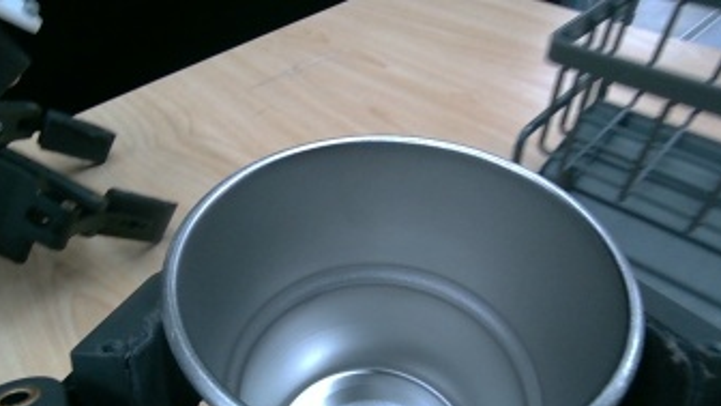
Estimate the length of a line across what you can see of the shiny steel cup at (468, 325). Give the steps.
Actual size ≈ 6.8 cm
Edge pixels: (166, 325), (642, 325)
Size in pixels = 642 − 166 = 476 px
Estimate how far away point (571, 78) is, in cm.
35.1
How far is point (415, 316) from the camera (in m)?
0.123
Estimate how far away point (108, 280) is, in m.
0.242
